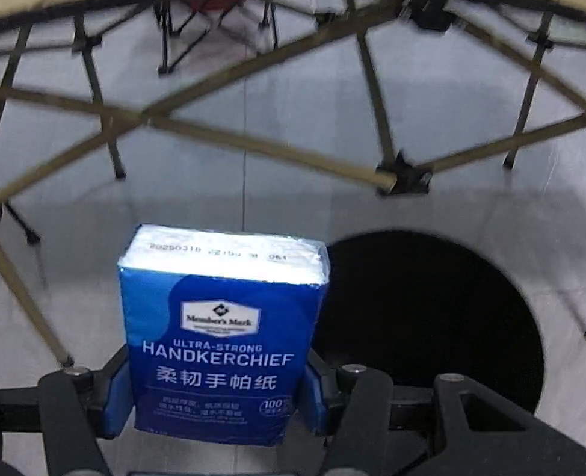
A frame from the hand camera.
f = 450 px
What's the depth of the spot at column 450, row 345 in this frame, in cm?
about 42.4 cm
Distance of the black bin seen at column 429, row 320 from camera < 30 cm? Write 1 for yes and 0 for no.
0
How far is the black bin seen at column 429, row 320 located from the spot at column 384, row 419, in cm?
about 36.7 cm
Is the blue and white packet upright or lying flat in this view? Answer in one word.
Upright
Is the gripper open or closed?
The gripper is closed around a packet.
Does the camera see the blue handkerchief tissue pack seen at column 222, row 338 from a shorter distance than the spot at column 67, row 451? Write 1 for yes and 0 for no.
0
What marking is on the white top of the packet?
A printed line of dark numbers
